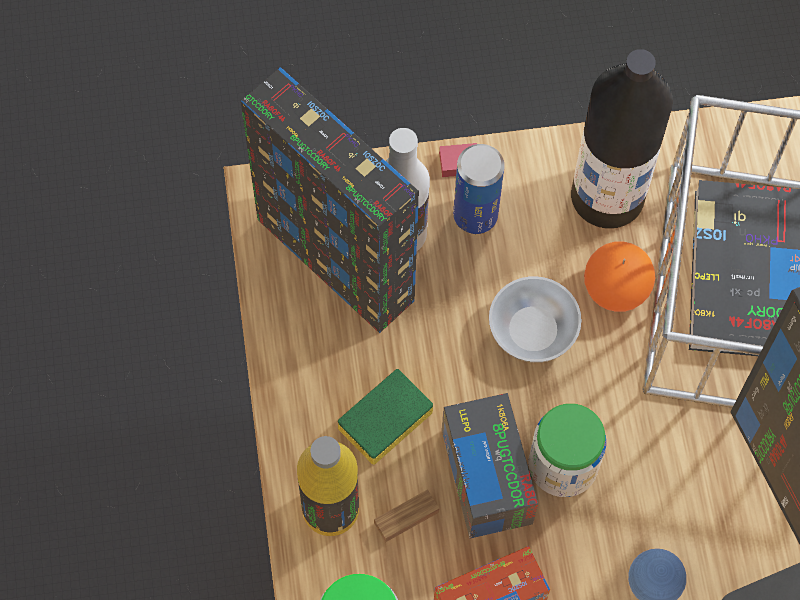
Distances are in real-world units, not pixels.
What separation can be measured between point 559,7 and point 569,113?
204 millimetres

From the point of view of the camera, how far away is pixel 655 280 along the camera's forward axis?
218.8 cm

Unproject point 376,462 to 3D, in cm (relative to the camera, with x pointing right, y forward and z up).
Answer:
(-2.6, 209.4, -18.1)

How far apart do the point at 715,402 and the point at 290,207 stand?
52.5 cm

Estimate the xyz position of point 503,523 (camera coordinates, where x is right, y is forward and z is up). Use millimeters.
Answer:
(112, 2039, -242)

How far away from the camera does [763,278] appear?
215.7 centimetres

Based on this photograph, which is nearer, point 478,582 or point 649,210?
point 478,582

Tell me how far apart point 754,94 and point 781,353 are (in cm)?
143.1

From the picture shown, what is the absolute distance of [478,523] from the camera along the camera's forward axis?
6.612 ft

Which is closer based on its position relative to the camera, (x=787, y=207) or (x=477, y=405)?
(x=477, y=405)

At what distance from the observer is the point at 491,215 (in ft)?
7.119

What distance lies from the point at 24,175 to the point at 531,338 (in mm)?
1210

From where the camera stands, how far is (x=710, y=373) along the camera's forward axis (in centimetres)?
214.3

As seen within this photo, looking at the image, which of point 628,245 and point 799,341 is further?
point 628,245

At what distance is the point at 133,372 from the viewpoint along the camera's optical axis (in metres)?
2.929

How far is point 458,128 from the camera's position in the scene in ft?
10.176

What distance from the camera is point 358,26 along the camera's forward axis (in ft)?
10.421

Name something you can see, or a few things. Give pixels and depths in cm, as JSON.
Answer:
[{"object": "jar", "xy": [567, 450], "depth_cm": 199.6}, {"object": "block", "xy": [406, 515], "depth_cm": 205.8}]
